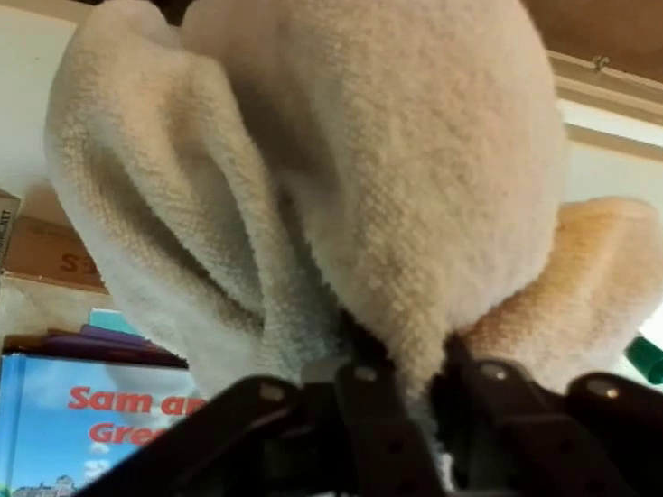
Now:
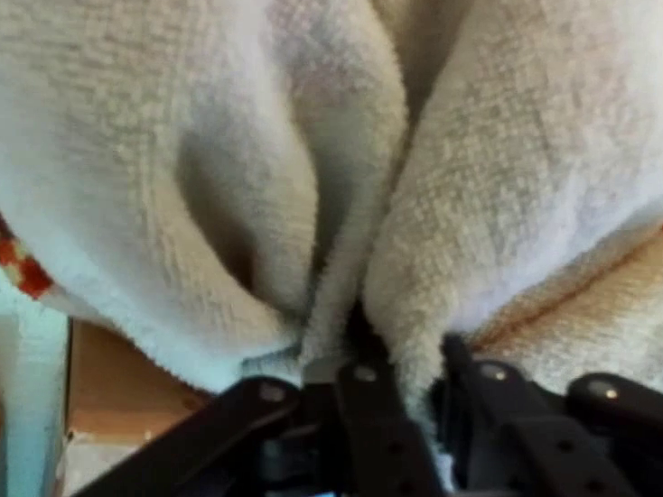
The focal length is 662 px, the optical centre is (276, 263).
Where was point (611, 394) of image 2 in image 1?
on the gripper
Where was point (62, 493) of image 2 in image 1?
out of view
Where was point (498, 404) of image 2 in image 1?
on the gripper
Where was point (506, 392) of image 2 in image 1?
on the gripper
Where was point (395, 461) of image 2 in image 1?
on the gripper
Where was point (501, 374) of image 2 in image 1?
on the gripper
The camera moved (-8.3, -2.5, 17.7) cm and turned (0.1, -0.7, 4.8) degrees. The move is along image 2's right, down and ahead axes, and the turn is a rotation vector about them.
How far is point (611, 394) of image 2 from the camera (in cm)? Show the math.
Same point in image 1: it moves with the camera, so can't triangulate
Depth by eye ≈ 11.8 cm
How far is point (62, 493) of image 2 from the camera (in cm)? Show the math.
Same point in image 1: out of view, so can't triangulate
Depth by eye ≈ 16.0 cm
